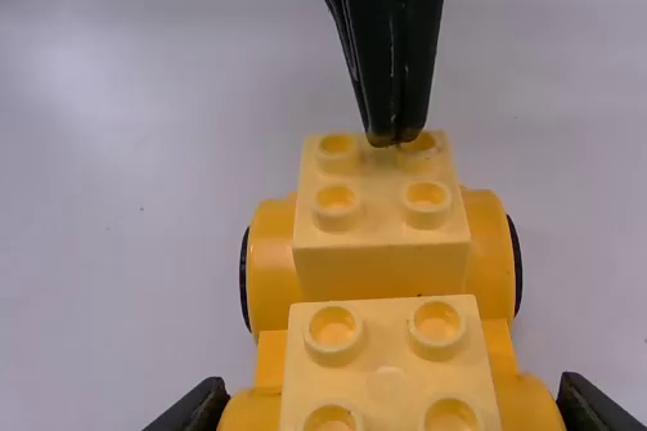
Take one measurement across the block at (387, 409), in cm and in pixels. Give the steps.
Actual size: about 3.2 cm
Opposite edges: (282, 409), (497, 409)
Size in pixels = 497 - 282 = 215 px
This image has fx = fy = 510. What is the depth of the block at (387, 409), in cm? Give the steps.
Depth = focal length * actual size / size in pixels = 510 * 3.2 / 215 = 7.6 cm
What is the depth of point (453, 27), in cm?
22.5
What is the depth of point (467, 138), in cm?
17.3
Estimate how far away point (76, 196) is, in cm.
15.7
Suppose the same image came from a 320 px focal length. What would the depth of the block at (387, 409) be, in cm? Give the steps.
Depth = focal length * actual size / size in pixels = 320 * 3.2 / 215 = 4.8 cm
